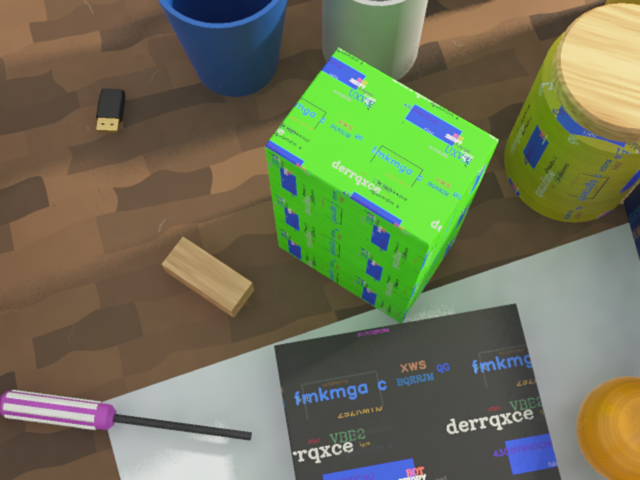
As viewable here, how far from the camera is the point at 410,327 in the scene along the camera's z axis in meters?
0.541

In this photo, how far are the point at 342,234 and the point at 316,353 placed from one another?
0.092 metres

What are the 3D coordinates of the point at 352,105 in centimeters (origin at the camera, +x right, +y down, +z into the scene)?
(1.6, -6.6, 44.1)

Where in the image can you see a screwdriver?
(91, 414)

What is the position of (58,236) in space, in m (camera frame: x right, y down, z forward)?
(-0.172, -0.002, 0.586)

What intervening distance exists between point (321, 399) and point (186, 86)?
24.1 centimetres

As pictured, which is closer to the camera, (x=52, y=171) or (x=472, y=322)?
(x=472, y=322)

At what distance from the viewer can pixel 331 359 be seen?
53.5 cm

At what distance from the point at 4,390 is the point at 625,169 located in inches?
15.51

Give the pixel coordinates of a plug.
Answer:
(110, 110)

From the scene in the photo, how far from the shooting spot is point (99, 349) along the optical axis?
0.561m

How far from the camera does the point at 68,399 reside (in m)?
0.539

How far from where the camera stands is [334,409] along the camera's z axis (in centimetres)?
52.5

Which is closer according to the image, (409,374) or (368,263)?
(368,263)

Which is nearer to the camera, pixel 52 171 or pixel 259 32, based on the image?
pixel 259 32

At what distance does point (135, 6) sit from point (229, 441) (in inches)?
12.48

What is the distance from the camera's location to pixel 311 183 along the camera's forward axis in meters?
0.440

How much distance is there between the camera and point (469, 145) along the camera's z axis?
1.423 ft

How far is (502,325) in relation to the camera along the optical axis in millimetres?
541
